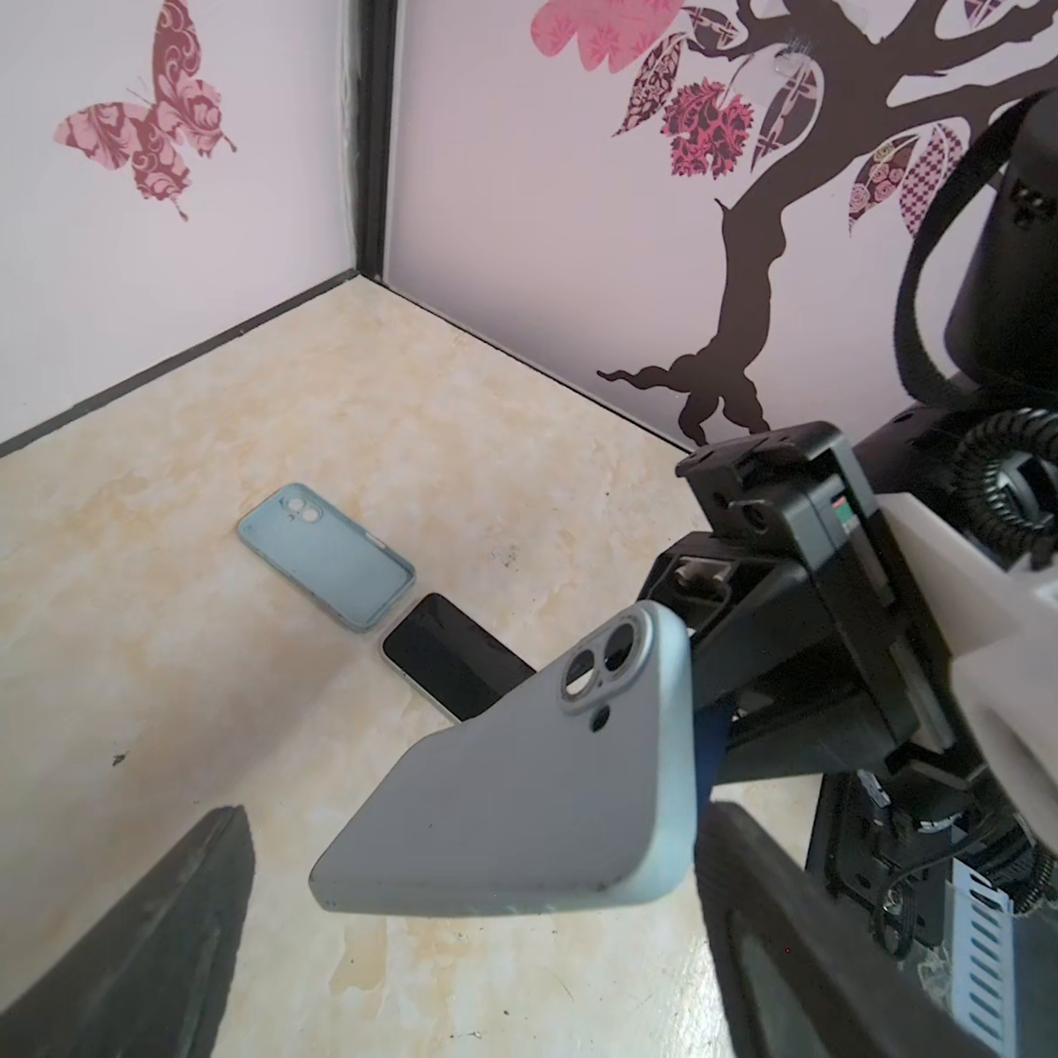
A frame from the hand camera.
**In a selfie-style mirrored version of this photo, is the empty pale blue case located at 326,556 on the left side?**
no

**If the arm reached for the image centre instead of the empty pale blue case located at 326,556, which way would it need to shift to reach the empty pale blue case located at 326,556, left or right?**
left

